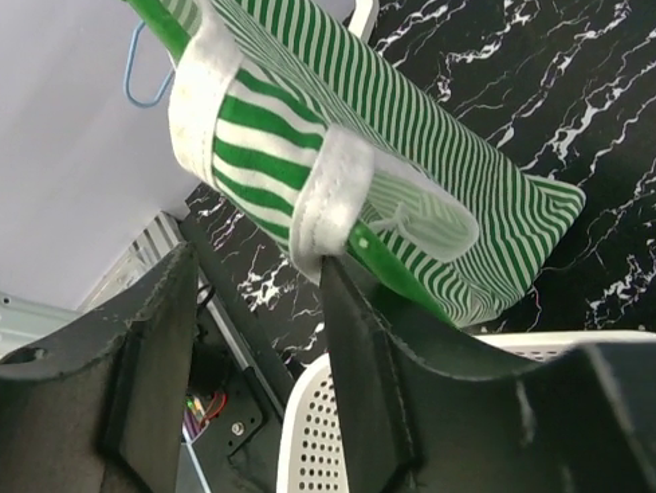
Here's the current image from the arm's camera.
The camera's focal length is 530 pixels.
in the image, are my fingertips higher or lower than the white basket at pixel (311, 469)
higher
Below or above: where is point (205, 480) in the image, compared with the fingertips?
below
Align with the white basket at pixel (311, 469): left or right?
right
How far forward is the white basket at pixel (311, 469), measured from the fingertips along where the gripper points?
0.033 meters
